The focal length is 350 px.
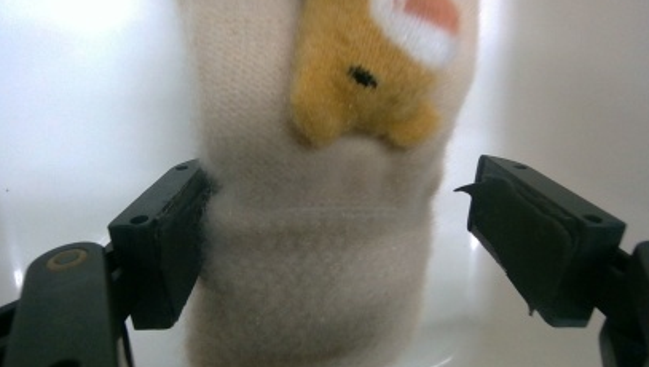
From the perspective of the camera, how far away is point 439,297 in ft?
0.52

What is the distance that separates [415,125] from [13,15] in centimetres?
11.3

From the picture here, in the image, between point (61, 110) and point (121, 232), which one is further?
point (61, 110)

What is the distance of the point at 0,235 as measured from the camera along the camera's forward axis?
0.10 metres

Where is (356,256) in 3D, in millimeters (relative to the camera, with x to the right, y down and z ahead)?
(7, 17, 82)

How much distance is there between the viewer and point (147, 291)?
7.1cm

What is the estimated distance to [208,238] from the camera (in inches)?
3.27

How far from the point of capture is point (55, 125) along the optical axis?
0.10 m

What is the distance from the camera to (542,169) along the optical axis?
15.4 centimetres

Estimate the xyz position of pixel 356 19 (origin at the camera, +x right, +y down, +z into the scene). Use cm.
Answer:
(0.7, -3.8, 8.1)

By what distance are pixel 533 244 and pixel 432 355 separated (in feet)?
0.34

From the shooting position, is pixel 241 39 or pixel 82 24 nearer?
pixel 241 39

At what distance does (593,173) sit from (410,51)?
134mm

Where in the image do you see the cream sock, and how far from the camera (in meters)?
(319, 232), 0.079 meters

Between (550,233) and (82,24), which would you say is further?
(82,24)

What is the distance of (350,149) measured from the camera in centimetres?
7.8

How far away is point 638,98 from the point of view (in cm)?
16.1

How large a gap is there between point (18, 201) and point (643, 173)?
0.850 feet
